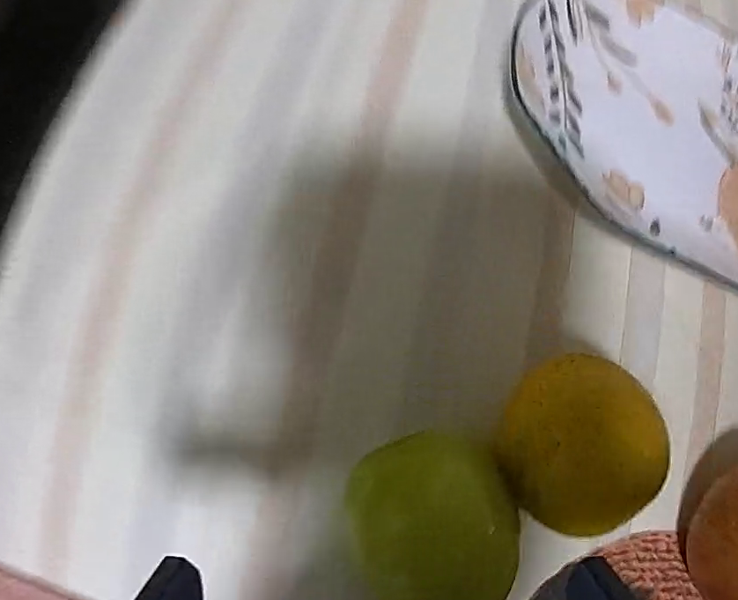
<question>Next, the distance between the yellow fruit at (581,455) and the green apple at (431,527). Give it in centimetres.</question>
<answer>4.7</answer>
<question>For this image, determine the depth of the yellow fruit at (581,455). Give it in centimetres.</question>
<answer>13.8</answer>
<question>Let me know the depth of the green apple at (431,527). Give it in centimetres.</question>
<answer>13.8</answer>
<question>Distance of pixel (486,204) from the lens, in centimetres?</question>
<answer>21.0</answer>
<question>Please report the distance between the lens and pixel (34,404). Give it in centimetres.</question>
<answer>18.2</answer>
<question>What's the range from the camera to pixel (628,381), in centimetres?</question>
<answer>14.9</answer>
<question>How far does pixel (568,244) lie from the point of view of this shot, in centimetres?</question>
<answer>20.8</answer>
